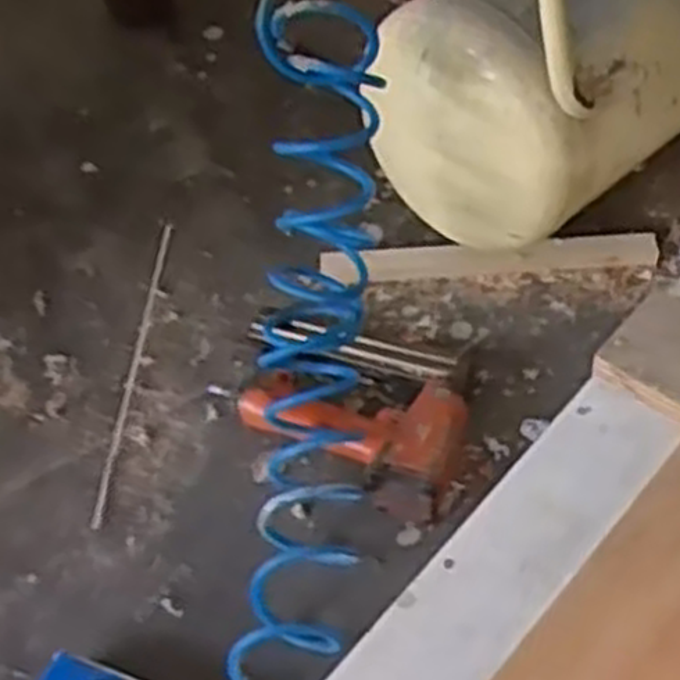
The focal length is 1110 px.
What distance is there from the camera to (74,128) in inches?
47.94

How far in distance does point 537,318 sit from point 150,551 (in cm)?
40.3

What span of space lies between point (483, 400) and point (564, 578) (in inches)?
13.81

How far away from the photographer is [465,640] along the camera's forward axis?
59.1cm

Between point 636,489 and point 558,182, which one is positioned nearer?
point 636,489

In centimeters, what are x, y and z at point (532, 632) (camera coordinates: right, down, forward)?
(10.3, 15.7, 58.8)

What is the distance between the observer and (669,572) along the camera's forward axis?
1.947 ft

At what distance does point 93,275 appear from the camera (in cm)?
109.4

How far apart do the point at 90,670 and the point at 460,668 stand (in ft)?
1.159

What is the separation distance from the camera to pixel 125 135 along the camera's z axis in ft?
3.970

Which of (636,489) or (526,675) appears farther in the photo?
(636,489)

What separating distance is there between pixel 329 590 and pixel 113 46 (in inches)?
28.06

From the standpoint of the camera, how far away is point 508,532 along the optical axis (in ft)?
2.072

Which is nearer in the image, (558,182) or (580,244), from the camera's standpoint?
(558,182)

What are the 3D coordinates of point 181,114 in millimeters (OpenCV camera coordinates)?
(-175, -251, 1248)

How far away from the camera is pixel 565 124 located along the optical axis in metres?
0.853

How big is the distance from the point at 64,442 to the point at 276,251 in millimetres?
276

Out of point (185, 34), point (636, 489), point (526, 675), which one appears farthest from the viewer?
point (185, 34)

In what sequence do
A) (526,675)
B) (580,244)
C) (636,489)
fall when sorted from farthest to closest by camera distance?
1. (580,244)
2. (636,489)
3. (526,675)

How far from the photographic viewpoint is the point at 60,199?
1160 millimetres

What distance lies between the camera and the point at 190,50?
4.200ft

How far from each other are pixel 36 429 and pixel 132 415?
8.2 cm

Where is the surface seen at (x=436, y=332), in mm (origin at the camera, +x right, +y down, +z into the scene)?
(89, -7, 1010)
